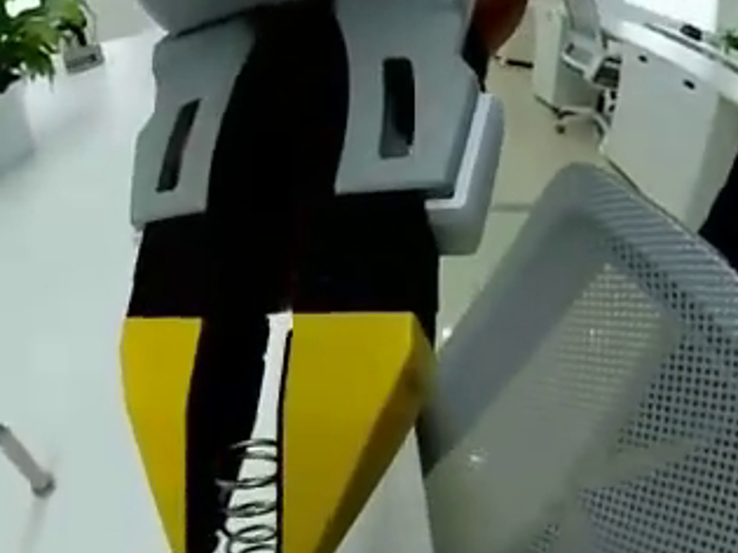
Is the surface at (80, 446) at a shallower depth than the surface at (83, 251)?
[1] Yes
[2] No
1

Guess how far the surface at (544, 50) is from the lens.
[1] 3009mm
[2] 2108mm
1

What is the distance between the camera and the surface at (364, 153)?
[1] 89mm
[2] 41mm
[3] 19mm
1

Need depth of the surface at (38, 66) from the camera.
[1] 566mm
[2] 334mm
1

